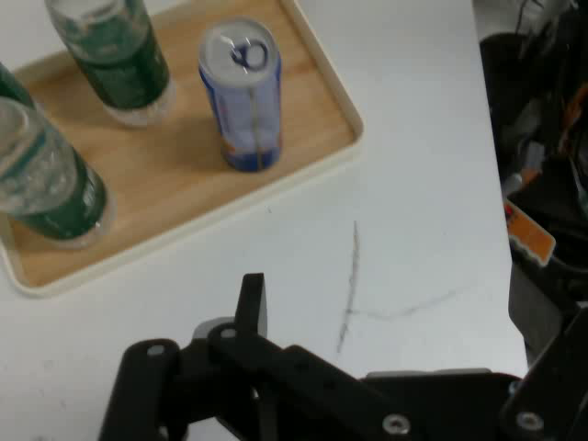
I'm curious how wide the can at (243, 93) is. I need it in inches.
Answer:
Close to 2.0 inches.
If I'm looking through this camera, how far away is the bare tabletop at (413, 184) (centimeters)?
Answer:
47.5 centimeters, roughly.
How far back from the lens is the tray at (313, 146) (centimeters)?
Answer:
Roughly 48.5 centimeters from the viewpoint.
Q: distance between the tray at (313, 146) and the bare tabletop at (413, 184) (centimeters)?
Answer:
Best guess: 9.2 centimeters.
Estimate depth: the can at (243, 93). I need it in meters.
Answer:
About 0.352 meters from the camera.
